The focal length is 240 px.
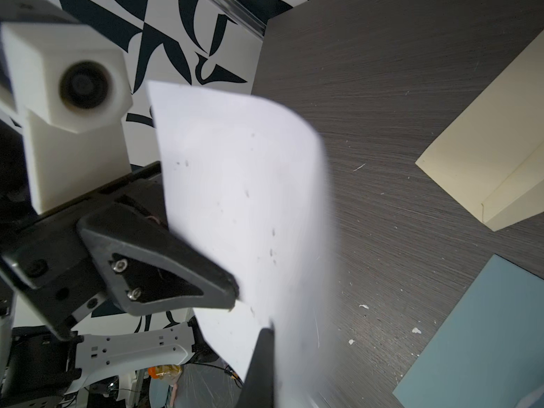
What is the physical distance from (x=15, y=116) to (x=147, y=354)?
17.99 inches

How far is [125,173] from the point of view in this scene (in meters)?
0.148

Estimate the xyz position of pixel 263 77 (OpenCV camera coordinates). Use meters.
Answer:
(-0.025, -0.335, 0.672)

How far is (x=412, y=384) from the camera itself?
0.303 m

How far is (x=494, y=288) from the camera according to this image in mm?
254

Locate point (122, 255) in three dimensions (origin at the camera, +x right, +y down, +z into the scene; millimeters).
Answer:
(-76, 25, 122)

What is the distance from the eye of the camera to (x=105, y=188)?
0.136m

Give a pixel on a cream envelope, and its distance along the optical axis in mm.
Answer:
(536, 140), 245 mm

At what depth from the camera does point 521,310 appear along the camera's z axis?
9.28 inches

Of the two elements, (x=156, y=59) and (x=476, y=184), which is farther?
(x=156, y=59)

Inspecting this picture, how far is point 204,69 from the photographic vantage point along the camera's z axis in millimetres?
685

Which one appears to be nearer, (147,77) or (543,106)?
(543,106)

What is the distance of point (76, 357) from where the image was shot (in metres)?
0.365

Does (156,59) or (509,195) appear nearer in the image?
(509,195)

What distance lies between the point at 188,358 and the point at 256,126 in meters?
0.551

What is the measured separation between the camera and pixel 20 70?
8.3 cm

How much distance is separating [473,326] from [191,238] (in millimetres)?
331

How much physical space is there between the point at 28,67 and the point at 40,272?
0.269 ft
